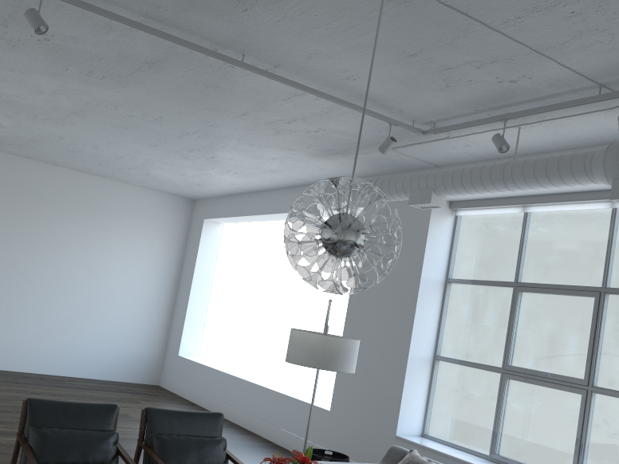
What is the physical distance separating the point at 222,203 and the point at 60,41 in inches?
243

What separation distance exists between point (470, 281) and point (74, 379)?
7.05 metres

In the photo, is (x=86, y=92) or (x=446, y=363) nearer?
(x=86, y=92)

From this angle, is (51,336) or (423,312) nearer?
(423,312)

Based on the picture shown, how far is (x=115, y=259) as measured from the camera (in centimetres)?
1167

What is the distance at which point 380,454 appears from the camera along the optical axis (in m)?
6.78

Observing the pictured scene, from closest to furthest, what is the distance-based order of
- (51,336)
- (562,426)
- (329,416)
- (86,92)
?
(86,92)
(329,416)
(51,336)
(562,426)

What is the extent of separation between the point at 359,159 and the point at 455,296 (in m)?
8.61

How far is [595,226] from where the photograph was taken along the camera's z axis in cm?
1768

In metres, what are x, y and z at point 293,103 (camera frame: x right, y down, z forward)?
(-0.13, -1.04, 5.74)

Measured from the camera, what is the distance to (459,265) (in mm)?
15560

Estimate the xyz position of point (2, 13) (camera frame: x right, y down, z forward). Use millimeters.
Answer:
(-2072, -1479, 4901)

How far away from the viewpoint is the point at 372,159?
7118 millimetres

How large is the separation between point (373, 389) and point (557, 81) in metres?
3.84

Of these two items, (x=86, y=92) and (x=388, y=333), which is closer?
(x=86, y=92)

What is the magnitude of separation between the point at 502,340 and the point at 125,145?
9996mm

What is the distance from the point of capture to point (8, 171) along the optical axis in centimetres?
1087

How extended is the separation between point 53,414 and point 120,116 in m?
3.37

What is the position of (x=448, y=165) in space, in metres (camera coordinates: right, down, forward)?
(1.35, -0.64, 6.83)

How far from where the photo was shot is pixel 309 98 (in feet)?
18.2

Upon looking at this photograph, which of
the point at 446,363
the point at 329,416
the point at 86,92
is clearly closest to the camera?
the point at 86,92

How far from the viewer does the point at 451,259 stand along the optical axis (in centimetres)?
701

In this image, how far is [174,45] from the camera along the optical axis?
4.92m
